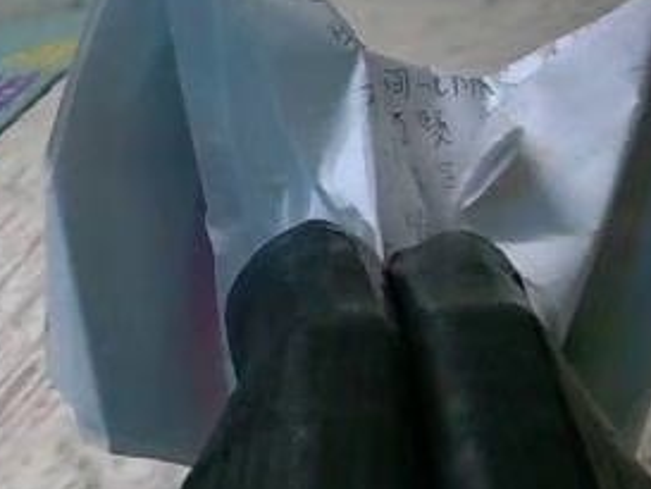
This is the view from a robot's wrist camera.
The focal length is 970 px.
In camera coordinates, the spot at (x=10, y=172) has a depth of 0.92 metres.
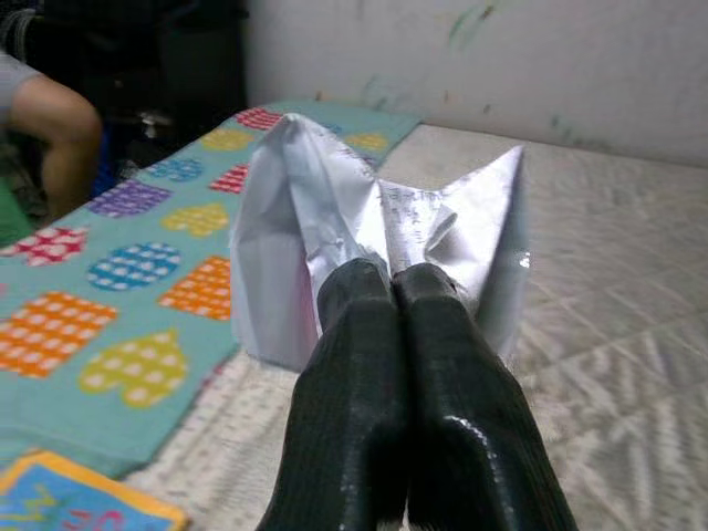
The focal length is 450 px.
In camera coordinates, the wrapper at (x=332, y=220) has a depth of 0.13 metres.
